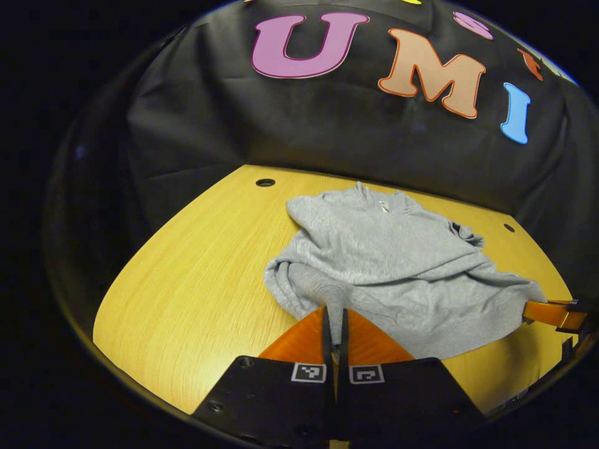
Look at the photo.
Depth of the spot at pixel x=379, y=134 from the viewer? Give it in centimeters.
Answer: About 45.7 centimeters.
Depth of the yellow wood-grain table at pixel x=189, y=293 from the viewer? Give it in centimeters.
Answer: About 24.1 centimeters.
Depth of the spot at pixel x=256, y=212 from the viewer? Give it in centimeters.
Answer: About 41.2 centimeters.
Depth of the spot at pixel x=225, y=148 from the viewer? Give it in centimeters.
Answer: About 58.6 centimeters.
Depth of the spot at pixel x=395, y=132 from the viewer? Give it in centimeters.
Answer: About 44.0 centimeters.
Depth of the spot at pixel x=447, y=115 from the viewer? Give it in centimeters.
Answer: About 35.3 centimeters.
